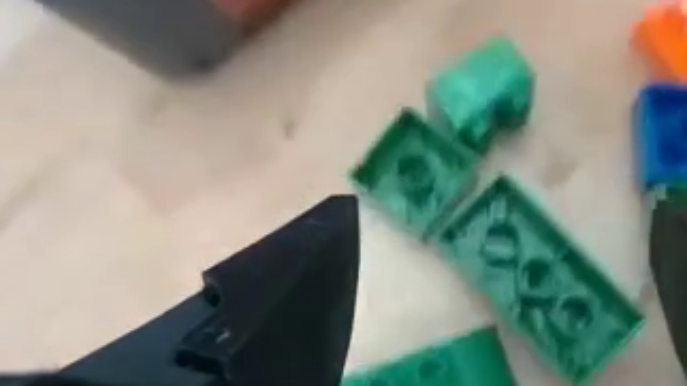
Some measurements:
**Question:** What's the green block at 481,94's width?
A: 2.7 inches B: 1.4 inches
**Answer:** B

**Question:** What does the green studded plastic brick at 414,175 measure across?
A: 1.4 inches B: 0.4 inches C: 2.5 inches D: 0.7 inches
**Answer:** A

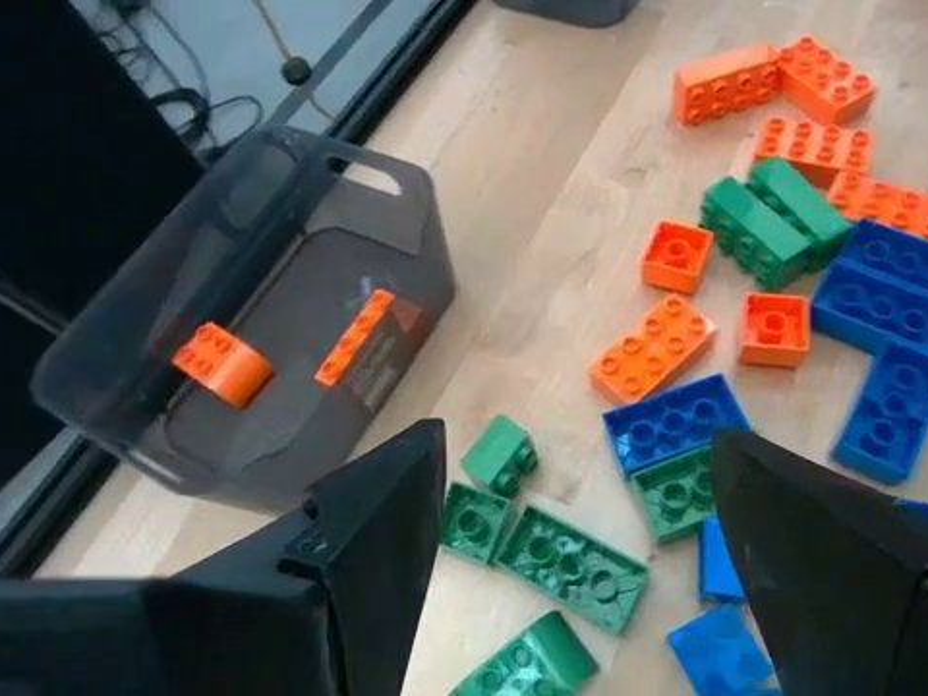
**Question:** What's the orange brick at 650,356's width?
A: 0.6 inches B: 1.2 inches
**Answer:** B

